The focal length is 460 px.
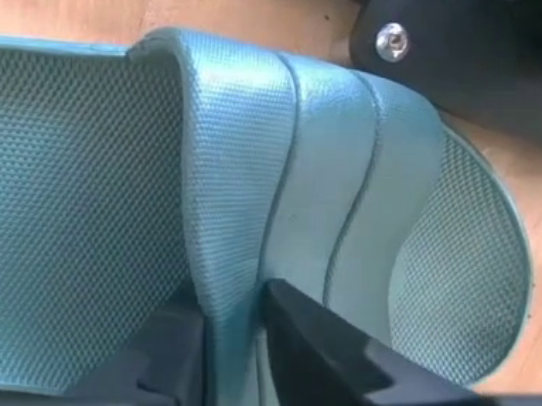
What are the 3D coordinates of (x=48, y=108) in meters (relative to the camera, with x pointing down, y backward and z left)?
(-0.023, -0.104, 0.053)

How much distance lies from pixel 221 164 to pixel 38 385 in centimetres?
8.2

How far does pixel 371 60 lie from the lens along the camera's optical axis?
0.448 feet

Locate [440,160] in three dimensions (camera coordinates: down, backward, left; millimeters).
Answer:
(-12, -139, -47)

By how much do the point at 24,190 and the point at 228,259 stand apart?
5.6 centimetres

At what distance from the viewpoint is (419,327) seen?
0.15 m

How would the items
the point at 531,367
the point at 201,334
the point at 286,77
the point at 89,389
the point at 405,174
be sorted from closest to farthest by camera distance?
the point at 89,389 < the point at 201,334 < the point at 286,77 < the point at 405,174 < the point at 531,367

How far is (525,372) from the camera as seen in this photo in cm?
20.7

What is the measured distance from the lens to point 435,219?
0.14 m

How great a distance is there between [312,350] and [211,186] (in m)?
0.03

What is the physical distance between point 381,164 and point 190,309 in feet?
0.21

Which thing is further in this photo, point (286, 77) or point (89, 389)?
point (286, 77)

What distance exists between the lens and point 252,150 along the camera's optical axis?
0.302 ft

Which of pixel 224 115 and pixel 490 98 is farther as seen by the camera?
pixel 490 98

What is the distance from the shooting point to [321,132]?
0.10 metres

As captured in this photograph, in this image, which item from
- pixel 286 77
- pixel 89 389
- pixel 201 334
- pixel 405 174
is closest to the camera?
pixel 89 389

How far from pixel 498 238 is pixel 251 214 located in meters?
0.09

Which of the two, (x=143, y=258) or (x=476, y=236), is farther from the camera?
(x=476, y=236)

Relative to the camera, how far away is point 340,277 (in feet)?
0.41

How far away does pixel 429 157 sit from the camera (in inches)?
5.30

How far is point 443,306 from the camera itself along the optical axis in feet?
0.49

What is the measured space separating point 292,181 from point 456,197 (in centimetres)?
6.4

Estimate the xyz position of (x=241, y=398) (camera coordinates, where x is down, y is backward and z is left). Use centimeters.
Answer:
(4.1, -9.7, 0.6)
